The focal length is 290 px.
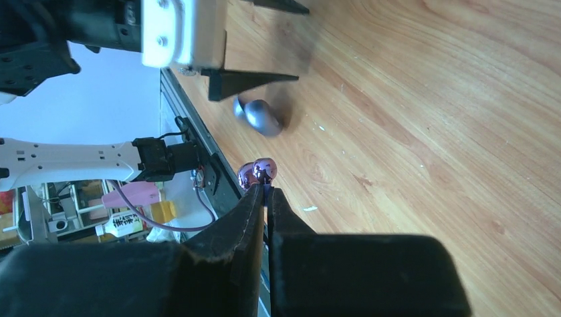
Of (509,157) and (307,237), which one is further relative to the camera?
(509,157)

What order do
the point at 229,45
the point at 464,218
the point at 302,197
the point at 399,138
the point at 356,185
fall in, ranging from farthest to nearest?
1. the point at 229,45
2. the point at 302,197
3. the point at 356,185
4. the point at 399,138
5. the point at 464,218

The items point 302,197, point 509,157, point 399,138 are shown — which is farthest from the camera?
point 302,197

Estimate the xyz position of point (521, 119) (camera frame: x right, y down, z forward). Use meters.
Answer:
(0.144, -0.023, 0.171)

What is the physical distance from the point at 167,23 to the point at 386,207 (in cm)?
22.7

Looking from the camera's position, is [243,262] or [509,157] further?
[509,157]

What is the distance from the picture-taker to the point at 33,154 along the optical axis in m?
0.40

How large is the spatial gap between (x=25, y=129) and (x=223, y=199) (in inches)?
21.79

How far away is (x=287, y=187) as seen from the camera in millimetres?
390

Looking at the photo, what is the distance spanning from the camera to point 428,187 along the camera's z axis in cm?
22.7

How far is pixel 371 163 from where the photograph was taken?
0.27 meters

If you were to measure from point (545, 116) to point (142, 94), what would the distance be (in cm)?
86.3

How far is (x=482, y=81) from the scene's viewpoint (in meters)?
0.18

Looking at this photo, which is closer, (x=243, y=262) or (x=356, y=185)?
(x=243, y=262)

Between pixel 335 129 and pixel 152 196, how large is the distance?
0.91 meters

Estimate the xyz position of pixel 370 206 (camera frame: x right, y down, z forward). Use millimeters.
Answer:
(87, 47, 279)

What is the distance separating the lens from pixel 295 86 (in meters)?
0.34

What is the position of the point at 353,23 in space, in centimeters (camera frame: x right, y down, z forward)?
(6.5, -12.1, 25.4)

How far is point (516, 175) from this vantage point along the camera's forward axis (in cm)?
17.9

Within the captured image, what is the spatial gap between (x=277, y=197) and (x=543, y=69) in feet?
0.54

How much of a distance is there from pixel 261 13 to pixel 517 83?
11.45 inches

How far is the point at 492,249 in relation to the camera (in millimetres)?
198

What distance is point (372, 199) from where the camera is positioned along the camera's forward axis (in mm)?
275
